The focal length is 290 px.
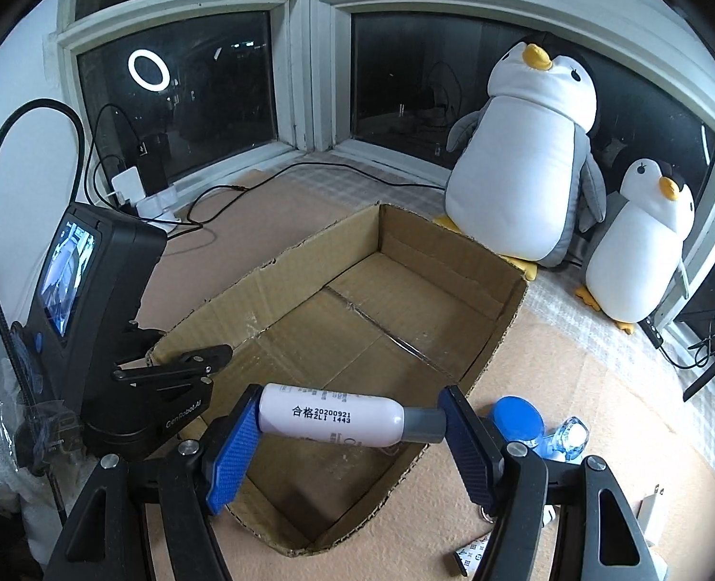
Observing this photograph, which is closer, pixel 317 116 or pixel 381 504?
pixel 381 504

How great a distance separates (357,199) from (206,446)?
15.95 inches

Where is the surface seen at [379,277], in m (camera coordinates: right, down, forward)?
(0.022, -0.013, 0.293)

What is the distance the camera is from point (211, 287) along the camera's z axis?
0.289 metres

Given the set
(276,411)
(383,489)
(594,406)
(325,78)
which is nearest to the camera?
(276,411)

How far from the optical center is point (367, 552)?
0.431ft

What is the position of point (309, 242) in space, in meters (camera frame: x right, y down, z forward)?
(-0.040, -0.041, 0.243)

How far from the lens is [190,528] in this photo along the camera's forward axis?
0.038m

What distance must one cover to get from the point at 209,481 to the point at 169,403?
3.19 inches

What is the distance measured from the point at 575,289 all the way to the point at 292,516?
39.6 centimetres

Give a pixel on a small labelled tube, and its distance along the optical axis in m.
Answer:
(468, 551), 0.121 m

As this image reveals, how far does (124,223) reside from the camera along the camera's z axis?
0.081 metres

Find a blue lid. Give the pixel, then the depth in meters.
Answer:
[515,417], 0.183 meters

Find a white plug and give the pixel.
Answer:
[654, 511]

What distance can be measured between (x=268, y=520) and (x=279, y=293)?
0.176m

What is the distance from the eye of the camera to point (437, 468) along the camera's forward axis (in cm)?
17.3

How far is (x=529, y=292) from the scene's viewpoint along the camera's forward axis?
0.985 ft

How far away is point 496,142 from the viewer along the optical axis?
0.271 meters

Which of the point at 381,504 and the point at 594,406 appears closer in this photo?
the point at 381,504

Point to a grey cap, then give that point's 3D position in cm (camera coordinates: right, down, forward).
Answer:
(424, 425), at (2.5, 4.8, 9.6)

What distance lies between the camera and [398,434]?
9.5 centimetres
